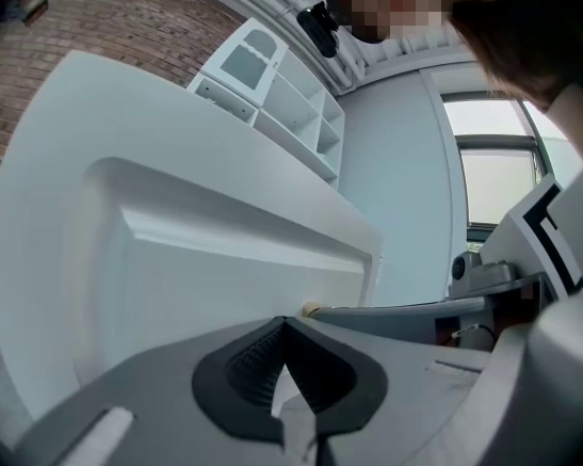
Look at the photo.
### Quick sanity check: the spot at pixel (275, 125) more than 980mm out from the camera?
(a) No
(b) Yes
(a)

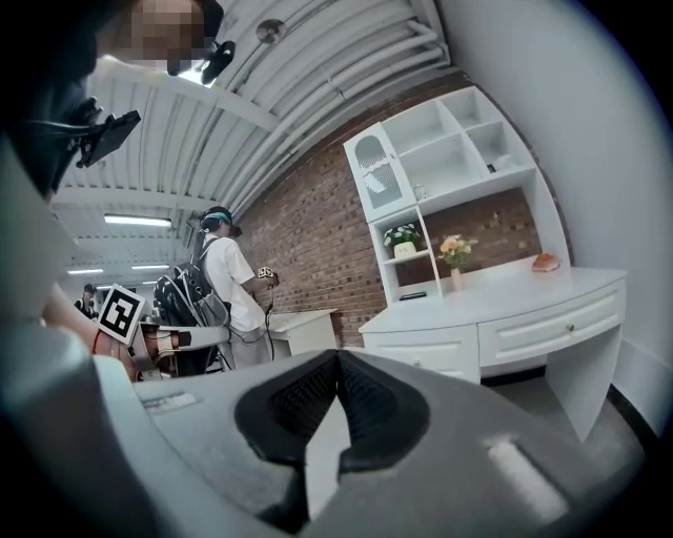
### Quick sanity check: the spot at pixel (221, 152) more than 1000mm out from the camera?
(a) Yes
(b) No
(a)

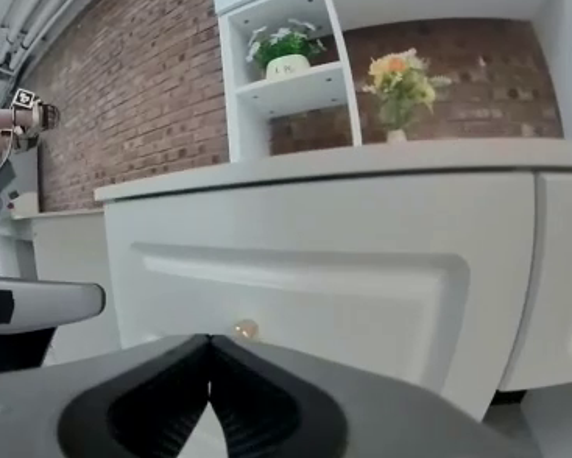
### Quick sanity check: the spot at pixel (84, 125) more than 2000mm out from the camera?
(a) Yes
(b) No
(b)

